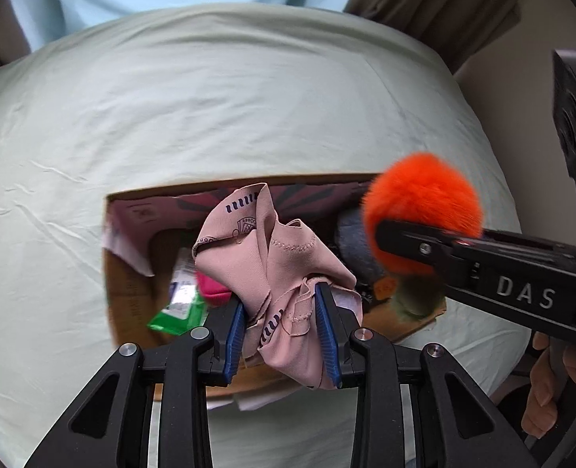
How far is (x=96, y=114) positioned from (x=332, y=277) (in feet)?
1.21

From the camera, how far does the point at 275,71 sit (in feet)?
1.10

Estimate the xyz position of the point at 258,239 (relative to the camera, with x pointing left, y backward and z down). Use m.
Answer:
(0.012, -0.099, 0.002)

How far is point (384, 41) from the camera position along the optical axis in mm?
443

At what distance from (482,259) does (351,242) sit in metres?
0.18

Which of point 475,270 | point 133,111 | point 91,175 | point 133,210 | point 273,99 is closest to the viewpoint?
point 475,270

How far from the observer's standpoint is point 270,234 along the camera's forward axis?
0.10 metres

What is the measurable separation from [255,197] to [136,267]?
0.15 meters

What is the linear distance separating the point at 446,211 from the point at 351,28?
56.8cm

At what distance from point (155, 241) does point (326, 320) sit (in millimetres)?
212

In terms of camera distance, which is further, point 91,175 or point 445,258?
point 91,175

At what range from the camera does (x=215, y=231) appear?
0.320ft

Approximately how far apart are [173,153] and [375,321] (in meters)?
0.30

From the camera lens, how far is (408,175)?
111mm

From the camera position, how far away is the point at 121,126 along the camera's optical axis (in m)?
0.24

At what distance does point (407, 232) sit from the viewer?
0.11m

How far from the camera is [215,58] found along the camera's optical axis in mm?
314

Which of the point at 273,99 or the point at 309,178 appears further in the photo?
the point at 273,99

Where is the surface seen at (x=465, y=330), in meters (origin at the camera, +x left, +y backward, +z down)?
(-0.291, -0.300, 0.157)

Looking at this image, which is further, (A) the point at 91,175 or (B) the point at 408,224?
(A) the point at 91,175

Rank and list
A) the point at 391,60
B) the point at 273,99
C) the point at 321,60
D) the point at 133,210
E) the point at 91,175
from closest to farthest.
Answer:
the point at 133,210
the point at 91,175
the point at 273,99
the point at 321,60
the point at 391,60

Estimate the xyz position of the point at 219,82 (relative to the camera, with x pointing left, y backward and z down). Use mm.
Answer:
(100, -302, -224)

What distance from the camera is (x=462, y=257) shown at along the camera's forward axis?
8.3cm
